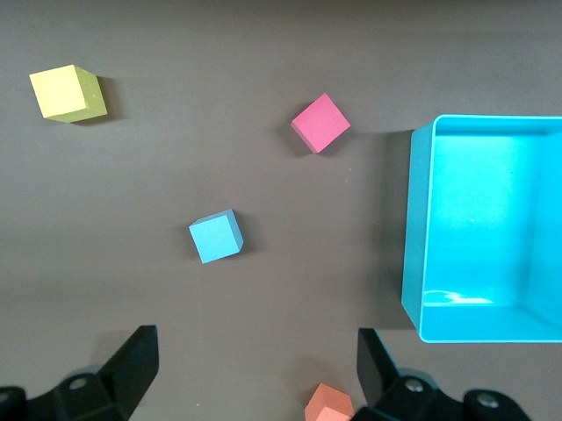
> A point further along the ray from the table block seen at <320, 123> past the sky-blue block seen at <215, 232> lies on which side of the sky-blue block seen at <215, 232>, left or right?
left
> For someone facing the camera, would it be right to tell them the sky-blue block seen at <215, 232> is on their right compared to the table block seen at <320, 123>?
yes
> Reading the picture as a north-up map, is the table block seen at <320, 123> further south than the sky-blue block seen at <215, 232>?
no
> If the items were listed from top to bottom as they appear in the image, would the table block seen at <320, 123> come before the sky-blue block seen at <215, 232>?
yes
